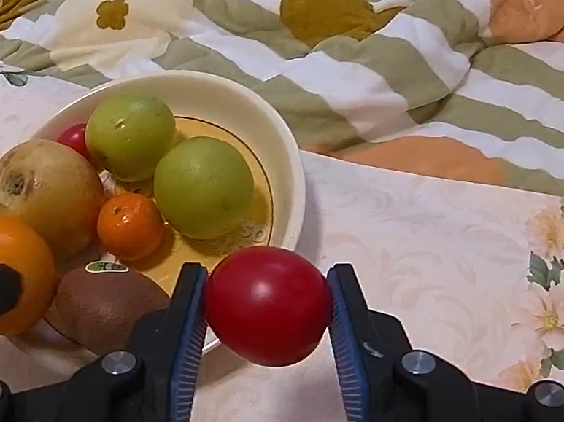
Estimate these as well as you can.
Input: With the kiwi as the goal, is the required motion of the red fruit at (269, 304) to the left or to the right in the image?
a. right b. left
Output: b
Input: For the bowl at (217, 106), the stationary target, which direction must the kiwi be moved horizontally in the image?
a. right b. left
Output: a
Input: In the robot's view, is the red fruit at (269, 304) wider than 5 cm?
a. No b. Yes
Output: a
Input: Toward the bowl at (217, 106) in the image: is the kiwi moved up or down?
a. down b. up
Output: b
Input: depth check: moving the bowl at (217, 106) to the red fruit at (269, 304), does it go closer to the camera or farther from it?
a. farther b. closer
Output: b
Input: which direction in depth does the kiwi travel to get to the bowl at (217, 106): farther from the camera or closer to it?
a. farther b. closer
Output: a
